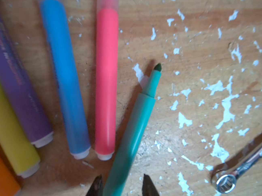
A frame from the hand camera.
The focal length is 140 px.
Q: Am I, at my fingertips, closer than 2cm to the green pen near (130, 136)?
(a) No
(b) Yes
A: a
